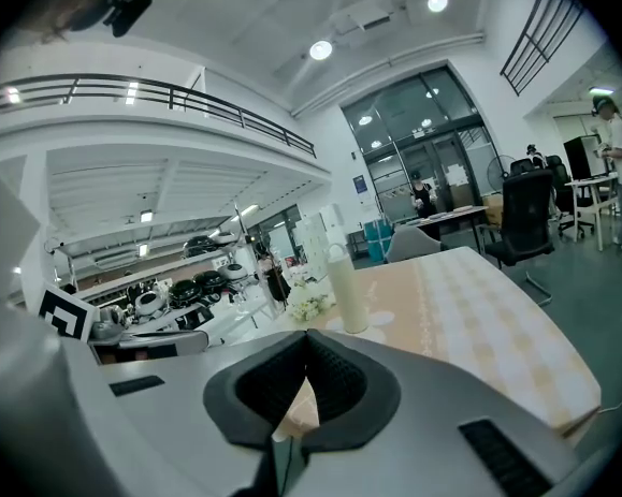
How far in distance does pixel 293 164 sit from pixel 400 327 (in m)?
3.403

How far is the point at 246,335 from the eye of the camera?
89.58 inches

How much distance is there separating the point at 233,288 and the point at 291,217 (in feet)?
14.812

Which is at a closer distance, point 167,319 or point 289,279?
point 167,319

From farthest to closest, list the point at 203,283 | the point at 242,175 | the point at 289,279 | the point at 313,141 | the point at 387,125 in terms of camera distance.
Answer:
the point at 289,279 → the point at 313,141 → the point at 387,125 → the point at 242,175 → the point at 203,283

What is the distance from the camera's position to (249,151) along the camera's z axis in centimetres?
216.6

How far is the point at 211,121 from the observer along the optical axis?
155.5 cm

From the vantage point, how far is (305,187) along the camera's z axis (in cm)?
494.6

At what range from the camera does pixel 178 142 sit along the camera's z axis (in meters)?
1.299

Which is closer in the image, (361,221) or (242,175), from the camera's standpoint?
(242,175)

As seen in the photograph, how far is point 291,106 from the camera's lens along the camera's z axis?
4029 mm

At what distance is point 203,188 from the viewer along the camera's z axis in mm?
2801

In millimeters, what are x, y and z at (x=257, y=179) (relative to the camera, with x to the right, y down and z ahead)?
(-1224, -1580, 3447)

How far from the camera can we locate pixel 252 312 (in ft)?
5.845

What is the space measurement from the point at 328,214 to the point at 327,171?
1.262 m

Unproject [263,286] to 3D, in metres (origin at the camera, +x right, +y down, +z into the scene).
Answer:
(-0.604, 0.482, 1.993)

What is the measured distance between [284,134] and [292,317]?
4183mm

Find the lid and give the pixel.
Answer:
(338,252)
